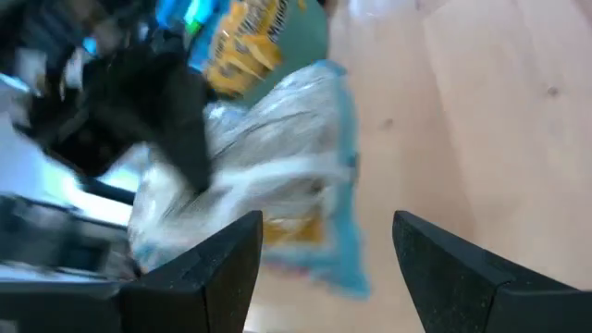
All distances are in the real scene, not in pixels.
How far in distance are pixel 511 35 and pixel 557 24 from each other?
0.086 ft

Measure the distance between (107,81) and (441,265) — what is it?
0.17m

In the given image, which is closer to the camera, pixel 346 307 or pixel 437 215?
pixel 437 215

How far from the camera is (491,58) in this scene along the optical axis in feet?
0.75

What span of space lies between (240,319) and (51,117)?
0.618 feet

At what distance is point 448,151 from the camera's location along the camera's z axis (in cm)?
22.8

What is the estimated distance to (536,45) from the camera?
0.21m

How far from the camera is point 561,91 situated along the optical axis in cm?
18.6

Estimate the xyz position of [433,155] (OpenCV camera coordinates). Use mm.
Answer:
(106, -11, 236)

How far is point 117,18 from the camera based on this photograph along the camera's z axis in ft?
0.49

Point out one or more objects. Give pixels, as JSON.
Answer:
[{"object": "packet", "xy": [277, 158]}]

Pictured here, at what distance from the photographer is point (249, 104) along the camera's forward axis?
48.1cm

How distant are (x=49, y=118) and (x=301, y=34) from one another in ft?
0.94

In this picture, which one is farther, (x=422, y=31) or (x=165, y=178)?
(x=422, y=31)

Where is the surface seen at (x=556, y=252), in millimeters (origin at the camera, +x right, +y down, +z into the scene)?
(139, 45, 160)

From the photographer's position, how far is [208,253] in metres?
0.07

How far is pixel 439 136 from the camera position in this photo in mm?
238

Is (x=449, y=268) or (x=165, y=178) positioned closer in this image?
(x=449, y=268)
